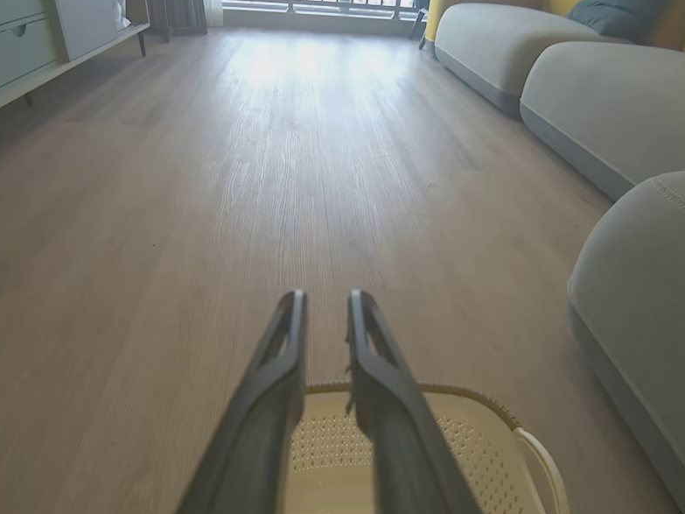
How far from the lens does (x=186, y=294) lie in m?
0.83

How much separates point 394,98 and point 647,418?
5.671 ft

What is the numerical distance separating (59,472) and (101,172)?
0.91m

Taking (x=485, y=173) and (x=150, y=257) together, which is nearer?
(x=150, y=257)

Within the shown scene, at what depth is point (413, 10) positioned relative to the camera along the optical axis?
343.9 cm

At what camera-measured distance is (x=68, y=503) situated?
20.35 inches

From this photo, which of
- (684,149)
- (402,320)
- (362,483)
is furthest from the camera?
(684,149)

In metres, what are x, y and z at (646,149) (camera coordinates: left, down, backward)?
(-0.767, -0.273, -1.072)

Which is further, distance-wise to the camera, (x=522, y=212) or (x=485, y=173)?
(x=485, y=173)

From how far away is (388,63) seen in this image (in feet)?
8.50

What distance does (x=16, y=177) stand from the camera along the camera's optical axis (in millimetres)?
1167

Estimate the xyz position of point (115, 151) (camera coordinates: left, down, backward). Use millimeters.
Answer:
(719, -335, -1342)

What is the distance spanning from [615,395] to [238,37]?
3109 millimetres

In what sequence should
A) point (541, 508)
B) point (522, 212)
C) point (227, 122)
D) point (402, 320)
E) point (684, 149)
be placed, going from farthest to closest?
point (227, 122) > point (522, 212) > point (684, 149) > point (402, 320) > point (541, 508)

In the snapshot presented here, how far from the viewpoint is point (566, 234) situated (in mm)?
1124

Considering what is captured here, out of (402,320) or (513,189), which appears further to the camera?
(513,189)

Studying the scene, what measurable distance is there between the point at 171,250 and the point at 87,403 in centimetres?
38.9

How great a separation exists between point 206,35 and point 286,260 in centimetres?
269.9

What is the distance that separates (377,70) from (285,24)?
137.0 centimetres

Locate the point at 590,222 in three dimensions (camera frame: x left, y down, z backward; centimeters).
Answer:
(-67.8, -9.4, -117.6)

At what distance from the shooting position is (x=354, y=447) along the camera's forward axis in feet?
1.78

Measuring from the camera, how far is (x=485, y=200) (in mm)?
1238

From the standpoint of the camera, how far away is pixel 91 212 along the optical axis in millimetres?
1048
